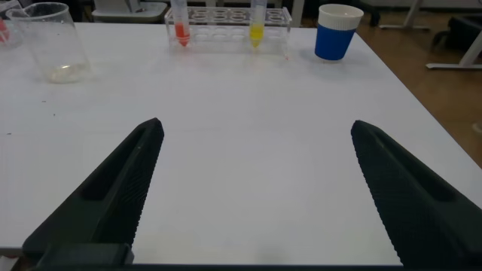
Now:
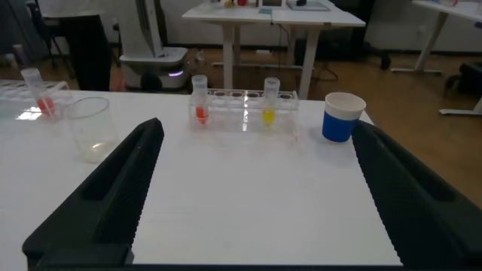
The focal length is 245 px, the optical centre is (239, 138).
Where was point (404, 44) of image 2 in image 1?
[393, 0]
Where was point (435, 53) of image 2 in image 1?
[424, 10]
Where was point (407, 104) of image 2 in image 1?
[395, 59]
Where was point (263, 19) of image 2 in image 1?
out of view
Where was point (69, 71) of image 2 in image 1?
hidden
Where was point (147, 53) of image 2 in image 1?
[122, 7]
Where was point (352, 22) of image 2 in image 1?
out of view
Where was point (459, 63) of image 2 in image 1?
[447, 18]
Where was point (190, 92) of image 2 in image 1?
hidden
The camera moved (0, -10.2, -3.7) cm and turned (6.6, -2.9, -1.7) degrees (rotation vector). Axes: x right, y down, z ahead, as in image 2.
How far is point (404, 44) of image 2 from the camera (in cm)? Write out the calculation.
Same point in image 1: (393, 0)
Lens distortion: small
Corrected for the turn = (393, 0) rotated by (-6.6, 2.9, 1.7) degrees = (405, 36)
Shift in y = 36 − 44 = -8 px, too small to triangulate
Estimated depth ≈ 323.2 cm
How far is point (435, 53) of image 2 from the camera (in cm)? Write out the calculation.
Same point in image 1: (424, 10)
Lens distortion: small
Corrected for the turn = (424, 10) rotated by (-6.6, 2.9, 1.7) degrees = (437, 45)
Shift in y = 45 − 53 = -8 px, too small to triangulate
Estimated depth ≈ 330.8 cm
